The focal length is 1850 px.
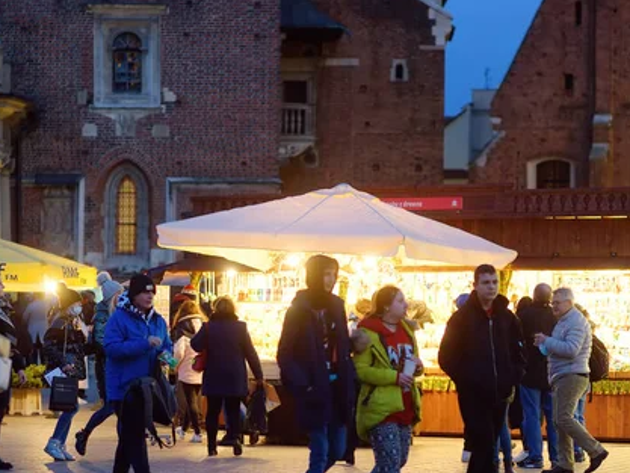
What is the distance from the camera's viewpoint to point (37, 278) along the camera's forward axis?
24.5 metres

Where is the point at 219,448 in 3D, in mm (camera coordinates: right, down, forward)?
(-1038, 2306, 20191)

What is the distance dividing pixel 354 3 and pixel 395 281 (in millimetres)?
23471

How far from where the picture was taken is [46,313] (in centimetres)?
2709

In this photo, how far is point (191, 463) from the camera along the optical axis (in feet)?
59.3

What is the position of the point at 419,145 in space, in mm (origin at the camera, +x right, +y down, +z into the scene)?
(2505, -2178, 44558)

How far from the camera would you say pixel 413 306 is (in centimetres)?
2152

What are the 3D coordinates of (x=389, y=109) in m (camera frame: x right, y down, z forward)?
(1.79, -3.06, 44.71)

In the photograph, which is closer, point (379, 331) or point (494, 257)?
point (379, 331)

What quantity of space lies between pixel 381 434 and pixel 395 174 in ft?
104

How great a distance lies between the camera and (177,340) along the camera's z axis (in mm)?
21532

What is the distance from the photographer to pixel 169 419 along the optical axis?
14567 millimetres

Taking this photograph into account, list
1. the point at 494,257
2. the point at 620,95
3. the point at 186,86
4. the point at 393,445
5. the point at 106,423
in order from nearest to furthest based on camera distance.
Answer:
the point at 393,445 → the point at 494,257 → the point at 106,423 → the point at 186,86 → the point at 620,95

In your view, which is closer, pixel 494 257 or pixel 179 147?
pixel 494 257

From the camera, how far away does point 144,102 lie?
39.4 m

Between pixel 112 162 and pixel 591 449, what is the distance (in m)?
23.8

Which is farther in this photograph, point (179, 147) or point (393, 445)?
point (179, 147)

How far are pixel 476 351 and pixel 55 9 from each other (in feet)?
91.2

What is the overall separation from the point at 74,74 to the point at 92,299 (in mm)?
16319

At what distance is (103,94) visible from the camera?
39.3 m

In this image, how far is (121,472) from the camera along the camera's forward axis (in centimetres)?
1443

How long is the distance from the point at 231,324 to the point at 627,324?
18.0ft

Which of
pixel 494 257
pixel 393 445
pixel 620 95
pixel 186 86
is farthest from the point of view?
pixel 620 95
